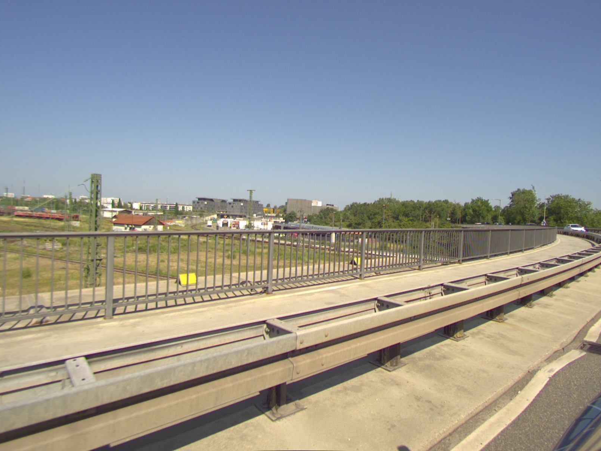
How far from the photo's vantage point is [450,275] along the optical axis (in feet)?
28.3

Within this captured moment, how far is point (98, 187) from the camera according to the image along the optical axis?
19.8m

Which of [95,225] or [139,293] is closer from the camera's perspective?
[95,225]

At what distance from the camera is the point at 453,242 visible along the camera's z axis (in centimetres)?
1040

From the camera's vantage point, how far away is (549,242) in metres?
20.9

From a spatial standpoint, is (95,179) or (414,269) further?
(95,179)

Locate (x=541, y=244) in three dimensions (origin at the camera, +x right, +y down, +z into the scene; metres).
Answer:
(11.97, 0.91, 18.51)

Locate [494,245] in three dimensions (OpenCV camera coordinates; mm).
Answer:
(6641, 665, 12725)

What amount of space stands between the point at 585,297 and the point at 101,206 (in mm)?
20904

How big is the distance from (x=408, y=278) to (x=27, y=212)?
1746cm

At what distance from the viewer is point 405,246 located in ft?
28.0

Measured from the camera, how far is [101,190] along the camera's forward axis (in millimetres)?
20050

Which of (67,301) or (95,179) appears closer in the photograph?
(95,179)

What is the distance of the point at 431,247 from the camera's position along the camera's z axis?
9.47 meters

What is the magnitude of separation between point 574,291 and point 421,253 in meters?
3.08

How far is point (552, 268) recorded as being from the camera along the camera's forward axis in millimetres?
6972

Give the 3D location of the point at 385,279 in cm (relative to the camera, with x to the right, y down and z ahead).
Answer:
(175, 105, 760)

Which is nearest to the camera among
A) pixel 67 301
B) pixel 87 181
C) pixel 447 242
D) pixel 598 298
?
pixel 598 298

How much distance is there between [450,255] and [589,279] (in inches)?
124

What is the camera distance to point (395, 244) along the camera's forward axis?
8307 mm

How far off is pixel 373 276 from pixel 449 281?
1544 mm

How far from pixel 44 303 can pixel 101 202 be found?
22601 millimetres

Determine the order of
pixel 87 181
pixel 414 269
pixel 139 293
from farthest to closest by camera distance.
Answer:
pixel 139 293 > pixel 87 181 > pixel 414 269
